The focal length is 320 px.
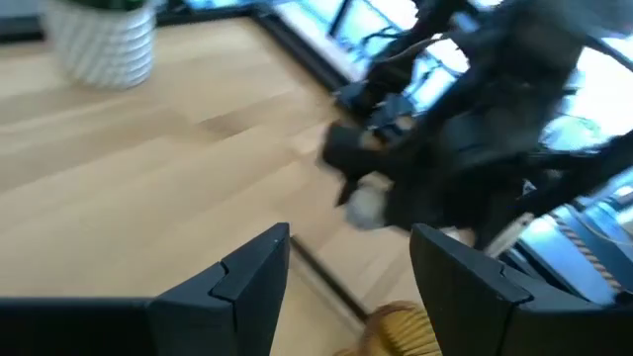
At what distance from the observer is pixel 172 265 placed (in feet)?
1.263

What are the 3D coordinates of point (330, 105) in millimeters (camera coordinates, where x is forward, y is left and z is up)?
(699, -25, 166)

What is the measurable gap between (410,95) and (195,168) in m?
0.551

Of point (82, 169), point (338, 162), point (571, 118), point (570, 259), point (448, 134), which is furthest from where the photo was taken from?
point (570, 259)

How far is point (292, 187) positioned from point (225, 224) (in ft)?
0.428

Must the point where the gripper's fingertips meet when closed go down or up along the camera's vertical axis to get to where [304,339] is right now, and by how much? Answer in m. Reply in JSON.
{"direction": "down", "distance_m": 0.178}

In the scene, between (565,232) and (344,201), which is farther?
(565,232)

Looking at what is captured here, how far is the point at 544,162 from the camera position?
51.1cm

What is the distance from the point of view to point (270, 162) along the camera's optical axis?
0.539 meters

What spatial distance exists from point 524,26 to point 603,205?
12.101ft

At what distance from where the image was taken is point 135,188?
42.2 cm

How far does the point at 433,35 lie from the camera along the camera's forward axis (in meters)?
0.519

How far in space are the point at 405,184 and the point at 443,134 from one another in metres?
0.069

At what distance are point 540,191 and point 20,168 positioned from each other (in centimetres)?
74.5

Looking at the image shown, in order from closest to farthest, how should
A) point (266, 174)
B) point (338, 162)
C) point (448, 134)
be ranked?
point (448, 134)
point (338, 162)
point (266, 174)

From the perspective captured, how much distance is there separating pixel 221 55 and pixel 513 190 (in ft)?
1.952

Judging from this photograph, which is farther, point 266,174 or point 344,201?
point 266,174

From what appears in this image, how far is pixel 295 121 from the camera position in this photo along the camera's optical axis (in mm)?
623

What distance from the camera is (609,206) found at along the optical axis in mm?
2879

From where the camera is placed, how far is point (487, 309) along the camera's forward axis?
0.212 ft

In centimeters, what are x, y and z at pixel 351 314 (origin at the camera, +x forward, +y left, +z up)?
(43.8, -4.4, -18.4)

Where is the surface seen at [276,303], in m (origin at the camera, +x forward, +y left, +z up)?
(0.088, 0.012, -0.034)

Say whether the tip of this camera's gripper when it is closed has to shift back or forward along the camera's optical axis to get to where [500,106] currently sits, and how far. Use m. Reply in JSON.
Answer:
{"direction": "forward", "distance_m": 0.136}

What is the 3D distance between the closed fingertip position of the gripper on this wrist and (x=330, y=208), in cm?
42.4

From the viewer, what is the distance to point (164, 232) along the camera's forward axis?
0.403 metres

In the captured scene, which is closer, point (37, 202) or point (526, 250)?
point (37, 202)

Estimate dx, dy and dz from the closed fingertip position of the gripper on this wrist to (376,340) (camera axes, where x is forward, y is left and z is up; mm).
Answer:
(86, -25, -79)
